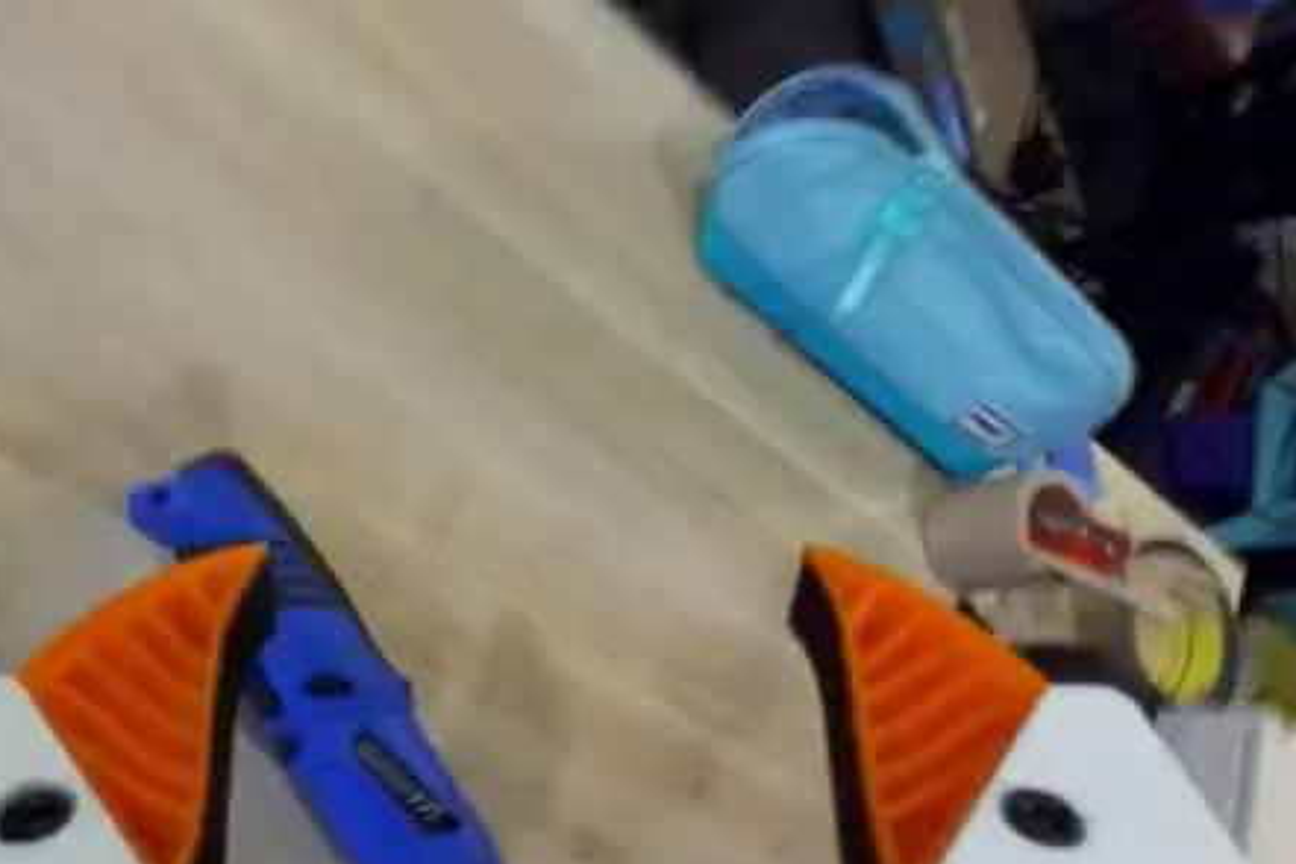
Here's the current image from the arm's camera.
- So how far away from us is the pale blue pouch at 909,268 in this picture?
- 47.8 centimeters, roughly.
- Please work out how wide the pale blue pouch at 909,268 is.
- I'd put it at 10.7 centimeters.
